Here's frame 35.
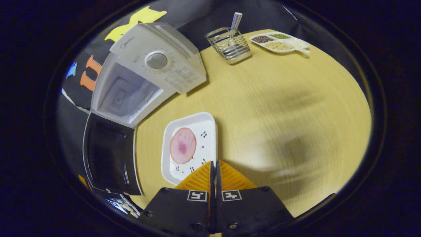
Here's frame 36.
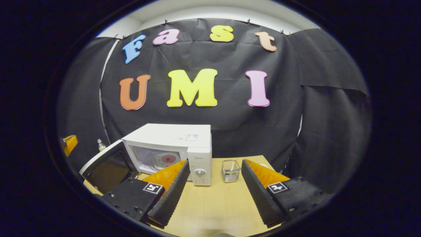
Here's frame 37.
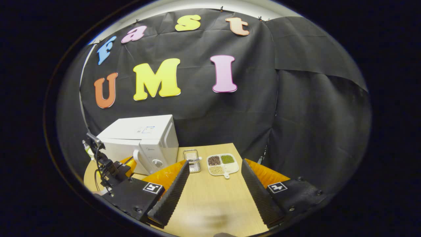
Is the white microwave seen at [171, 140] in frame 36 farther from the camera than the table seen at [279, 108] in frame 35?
yes
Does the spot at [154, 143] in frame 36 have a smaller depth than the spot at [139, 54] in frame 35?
no
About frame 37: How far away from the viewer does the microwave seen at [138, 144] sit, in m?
0.319
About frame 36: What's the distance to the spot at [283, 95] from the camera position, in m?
0.694
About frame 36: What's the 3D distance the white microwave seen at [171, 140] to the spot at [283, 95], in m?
0.873
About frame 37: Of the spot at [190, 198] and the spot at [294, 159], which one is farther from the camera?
spot at [294, 159]
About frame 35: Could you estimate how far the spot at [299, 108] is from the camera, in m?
0.119
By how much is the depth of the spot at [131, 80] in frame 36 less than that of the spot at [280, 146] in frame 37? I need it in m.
0.143
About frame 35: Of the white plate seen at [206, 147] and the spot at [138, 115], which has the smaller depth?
white plate seen at [206, 147]
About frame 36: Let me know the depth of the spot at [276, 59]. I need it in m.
0.620
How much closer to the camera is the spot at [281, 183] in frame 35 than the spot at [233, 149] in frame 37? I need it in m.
0.569
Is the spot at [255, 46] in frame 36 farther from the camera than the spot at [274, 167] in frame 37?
no
